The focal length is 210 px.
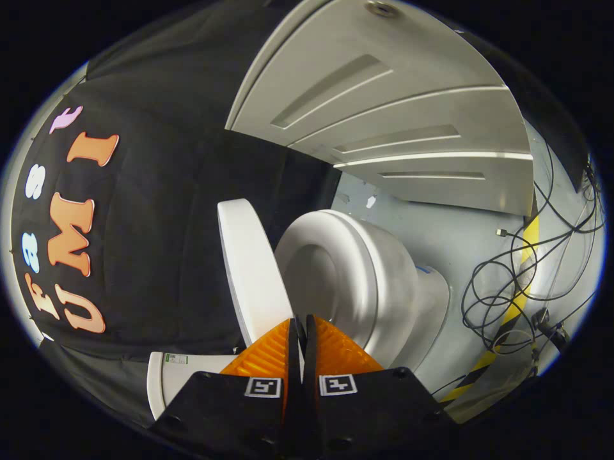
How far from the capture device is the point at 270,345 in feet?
0.33

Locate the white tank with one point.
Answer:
(171, 377)

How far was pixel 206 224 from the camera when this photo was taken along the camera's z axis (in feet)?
2.90

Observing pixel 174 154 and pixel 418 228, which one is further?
pixel 174 154

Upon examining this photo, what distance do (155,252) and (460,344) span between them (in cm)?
117.5

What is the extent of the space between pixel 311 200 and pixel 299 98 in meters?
0.94

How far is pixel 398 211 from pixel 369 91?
515 mm

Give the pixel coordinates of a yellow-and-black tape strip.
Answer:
[520,299]

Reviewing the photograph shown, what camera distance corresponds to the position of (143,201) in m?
0.70

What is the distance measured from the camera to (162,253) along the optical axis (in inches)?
31.35

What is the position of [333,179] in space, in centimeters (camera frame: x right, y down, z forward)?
(15.3, -33.2, 116.8)

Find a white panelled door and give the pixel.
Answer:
(398, 115)

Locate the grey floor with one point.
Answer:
[449,236]

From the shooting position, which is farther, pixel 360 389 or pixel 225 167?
pixel 225 167

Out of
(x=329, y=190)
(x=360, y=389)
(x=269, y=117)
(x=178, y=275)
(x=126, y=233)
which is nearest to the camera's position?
(x=360, y=389)

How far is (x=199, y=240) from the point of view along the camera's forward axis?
883 millimetres

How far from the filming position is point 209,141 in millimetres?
794

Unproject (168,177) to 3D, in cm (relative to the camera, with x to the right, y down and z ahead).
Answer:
(-59.9, -26.9, 74.4)

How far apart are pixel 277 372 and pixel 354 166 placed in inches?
16.74

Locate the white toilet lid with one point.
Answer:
(251, 268)

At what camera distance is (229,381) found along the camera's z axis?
0.193 feet

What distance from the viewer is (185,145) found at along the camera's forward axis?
2.443 feet
